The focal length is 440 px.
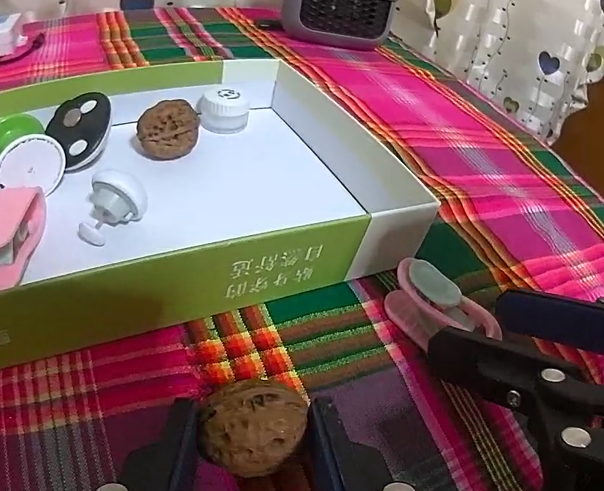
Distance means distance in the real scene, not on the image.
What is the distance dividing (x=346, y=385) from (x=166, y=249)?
0.09 metres

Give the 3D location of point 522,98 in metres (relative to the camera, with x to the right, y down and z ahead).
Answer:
(0.474, -0.323, 0.822)

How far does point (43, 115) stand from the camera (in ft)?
0.64

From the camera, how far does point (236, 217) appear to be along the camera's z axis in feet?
0.62

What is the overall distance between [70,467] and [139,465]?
0.04 m

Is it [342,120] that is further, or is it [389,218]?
[342,120]

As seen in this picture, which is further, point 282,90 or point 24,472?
point 282,90

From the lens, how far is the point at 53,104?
7.72 inches

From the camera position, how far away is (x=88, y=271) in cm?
10.8

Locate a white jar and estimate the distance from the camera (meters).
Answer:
[224, 107], 0.226 meters

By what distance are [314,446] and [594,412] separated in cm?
7.2

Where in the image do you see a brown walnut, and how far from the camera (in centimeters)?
(253, 435), 9.9 centimeters

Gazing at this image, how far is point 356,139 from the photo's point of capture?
0.21 metres

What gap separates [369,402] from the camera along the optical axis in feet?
0.45

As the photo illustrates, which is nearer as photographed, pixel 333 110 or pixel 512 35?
pixel 333 110

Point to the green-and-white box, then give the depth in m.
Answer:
[110, 306], 0.120 m

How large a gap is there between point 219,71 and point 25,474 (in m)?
0.22

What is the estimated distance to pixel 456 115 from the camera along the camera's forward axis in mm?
350

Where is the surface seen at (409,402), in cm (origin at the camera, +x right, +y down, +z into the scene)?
(3.8, 5.2, 14.1)

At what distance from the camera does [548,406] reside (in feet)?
0.31
